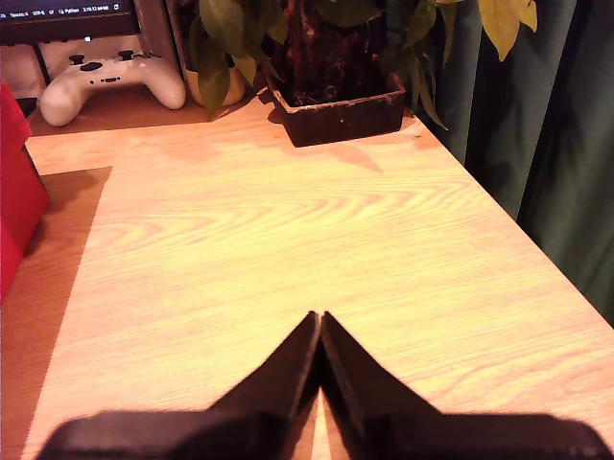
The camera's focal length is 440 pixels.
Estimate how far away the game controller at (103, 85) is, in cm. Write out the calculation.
Physical size ≈ 15.0 cm
Edges: (42, 94), (179, 74)
Size in pixels = √((179 - 42)² + (94 - 74)²) = 138 px
Distance from the camera = focal length × physical size / size in pixels = 440 × 15.0 / 138 = 47.8 cm
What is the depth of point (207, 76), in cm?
46.4
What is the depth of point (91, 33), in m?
0.379
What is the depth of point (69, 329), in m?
0.273
